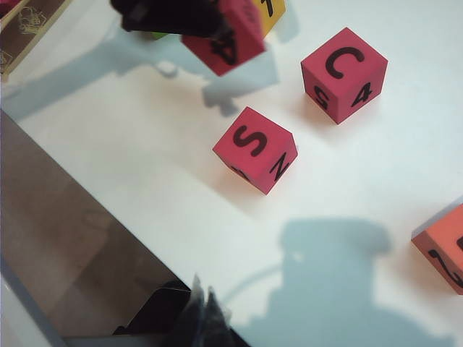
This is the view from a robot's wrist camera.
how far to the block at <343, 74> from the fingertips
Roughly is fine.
24 centimeters

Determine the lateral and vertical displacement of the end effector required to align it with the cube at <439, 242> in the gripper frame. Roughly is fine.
right: 14 centimeters / down: 7 centimeters

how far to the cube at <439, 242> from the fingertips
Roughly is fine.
19 centimeters

